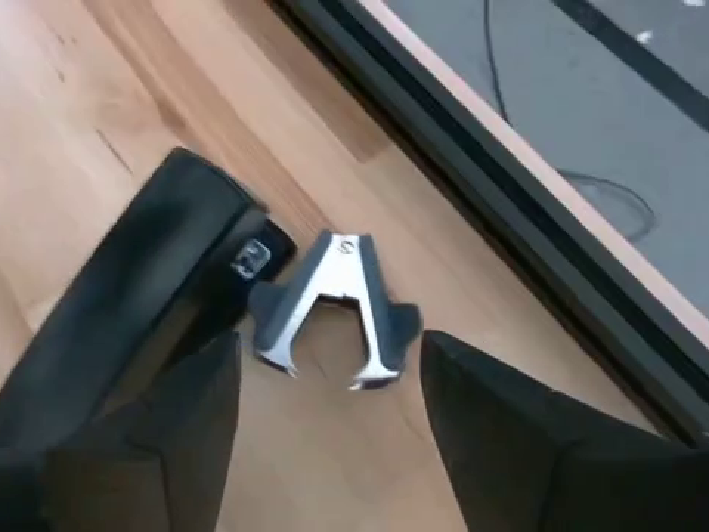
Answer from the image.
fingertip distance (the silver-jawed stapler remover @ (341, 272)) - 6 centimetres
